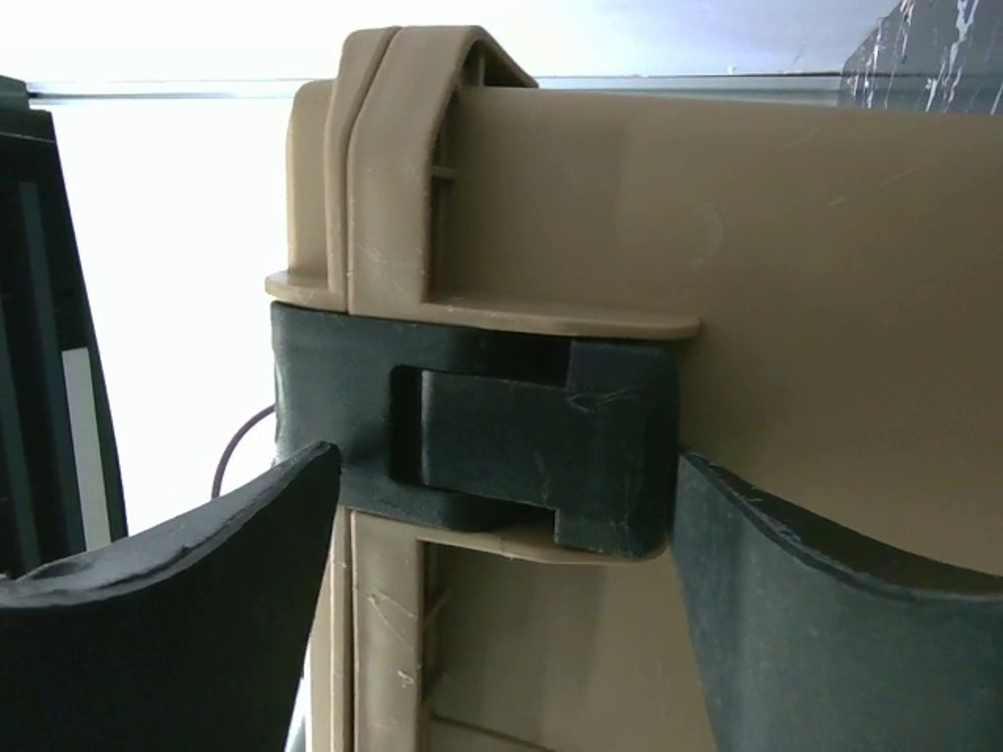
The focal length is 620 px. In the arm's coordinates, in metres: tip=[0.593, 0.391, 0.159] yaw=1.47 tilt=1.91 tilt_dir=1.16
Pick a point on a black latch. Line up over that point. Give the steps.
Black latch: at (464, 430)
Where the gripper would land: (645, 495)
Gap right in the image ≈ -0.005 m
Gap up in the image ≈ -0.011 m (measured parallel to the ground, though from here the point appears above the landing spot)
Image right, in the arm's axes = (cos(yaw), sin(yaw)) = (cos(1.47), sin(1.47)) = (0.101, 0.995)
Image up, in the arm's axes = (-sin(yaw), cos(yaw)) = (-0.995, 0.101)
Move = gap right * image right + gap up * image up = -0.005 * (0.101, 0.995) + (-0.011) * (-0.995, 0.101) = (0.010, -0.006) m
Goal = tip + move = (0.593, 0.391) + (0.010, -0.006) = (0.603, 0.385) m
Distance to move = sqrt(0.010^2 + (-0.006)^2) = 0.012 m
Lined up before moving (within 0.02 m)? 0.012 < 0.02, so yes
